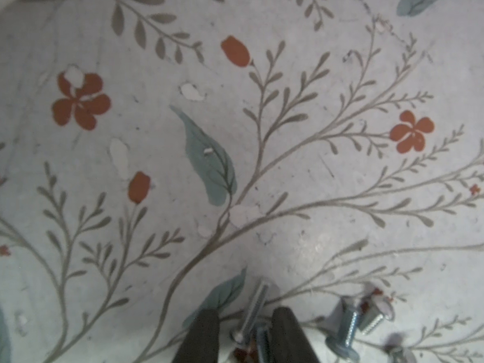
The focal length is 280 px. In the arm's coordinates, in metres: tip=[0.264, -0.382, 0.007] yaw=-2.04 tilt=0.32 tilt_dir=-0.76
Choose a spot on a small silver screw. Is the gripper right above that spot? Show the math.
Small silver screw: at (241, 333)
Spot straight below the gripper: (253, 323)
Offset right in the image ≈ -0.004 m
Offset up in the image ≈ -0.002 m
Image right, in the arm's axes = (cos(yaw), sin(yaw)) = (cos(-2.04), sin(-2.04)) = (-0.452, -0.892)
Image up, in the arm's axes = (-sin(yaw), cos(yaw)) = (0.892, -0.452)
Move = offset right × image right + offset up × image up = -0.004 × (-0.452, -0.892) + (-0.002) × (0.892, -0.452) = (0.000, 0.004) m
New position = tip + move = (0.264, -0.382) + (0.000, 0.004) = (0.264, -0.378) m
Length of the move = √(0.000² + 0.004²) = 0.004 m
Lined up (within 0.02 m)? 0.004 < 0.02, so yes
